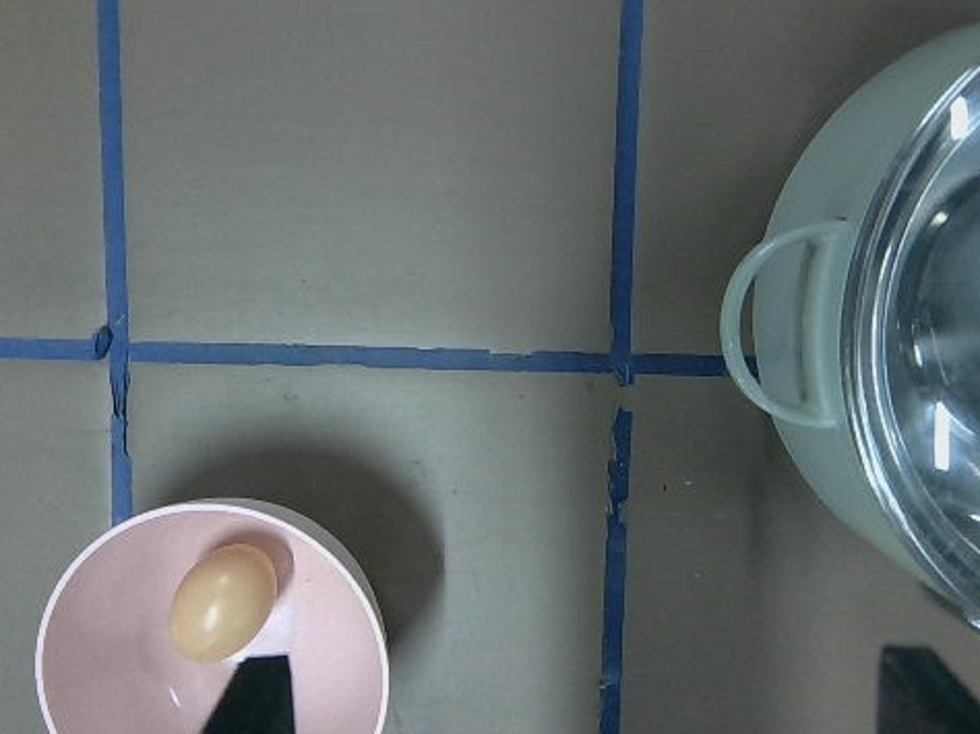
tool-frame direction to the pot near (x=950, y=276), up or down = Up.
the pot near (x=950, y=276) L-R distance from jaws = Right: 17 centimeters.
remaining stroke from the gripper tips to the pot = 25 centimeters.
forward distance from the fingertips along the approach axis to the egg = 26 centimeters.
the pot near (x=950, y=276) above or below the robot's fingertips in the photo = Above.
